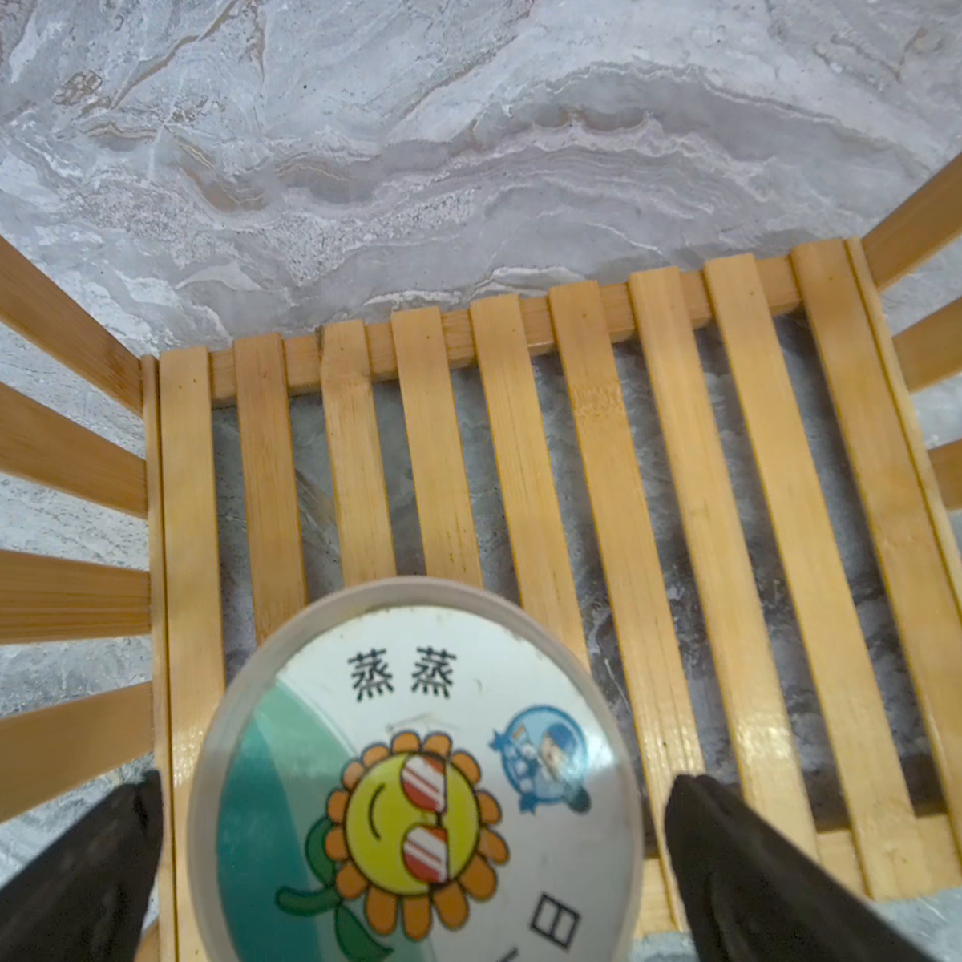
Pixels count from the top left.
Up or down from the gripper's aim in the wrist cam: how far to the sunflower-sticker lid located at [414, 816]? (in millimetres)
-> Down: 4 mm.
